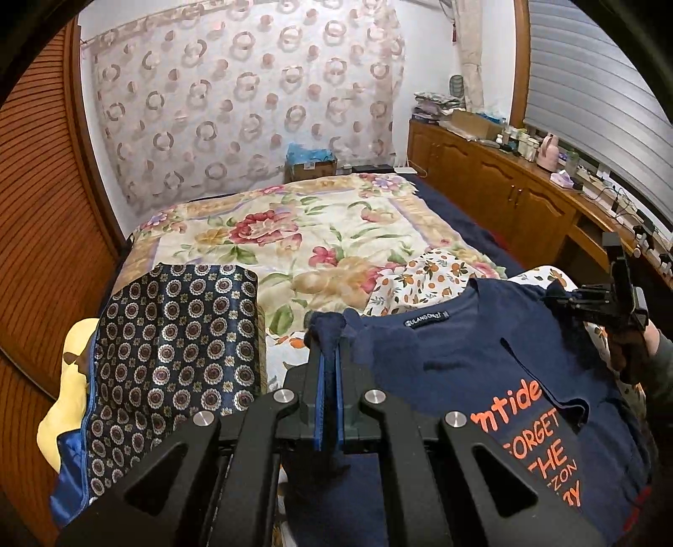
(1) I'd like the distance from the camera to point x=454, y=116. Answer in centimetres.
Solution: 129.6 centimetres
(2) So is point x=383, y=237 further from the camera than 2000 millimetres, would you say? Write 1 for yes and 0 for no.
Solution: 0
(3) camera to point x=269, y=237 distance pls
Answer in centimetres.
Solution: 83.9 centimetres
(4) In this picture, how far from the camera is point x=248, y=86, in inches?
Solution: 48.0 inches
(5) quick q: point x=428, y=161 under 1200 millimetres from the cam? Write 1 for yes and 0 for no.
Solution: 0
